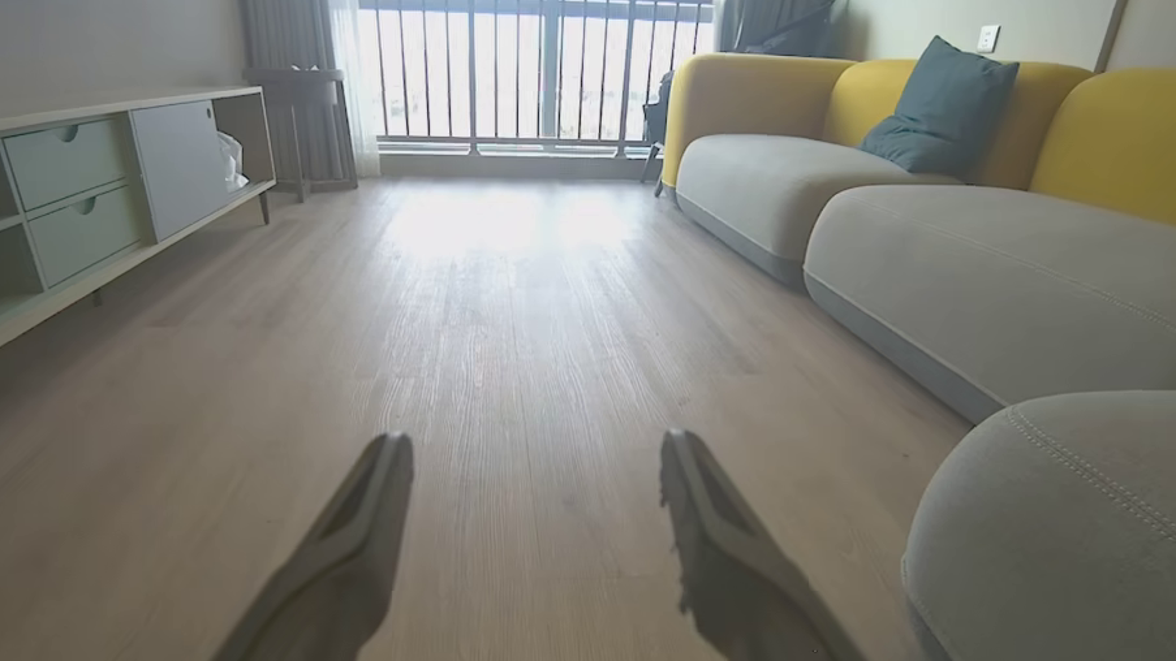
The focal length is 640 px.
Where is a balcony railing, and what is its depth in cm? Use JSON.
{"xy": [515, 65], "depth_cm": 312.0}
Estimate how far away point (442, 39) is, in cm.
303.5
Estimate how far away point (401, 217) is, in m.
2.388
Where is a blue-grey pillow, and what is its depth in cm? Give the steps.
Position in the image: (931, 137)
Edge pixels: (912, 171), (966, 53)
Size in pixels = sqrt((966 - 912)^2 + (171 - 53)^2) = 130 px
Real size: about 32.5 cm
Depth = focal length * real size / size in pixels = 640 * 32.5 / 130 = 160.0 cm
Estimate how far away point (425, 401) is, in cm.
118.4
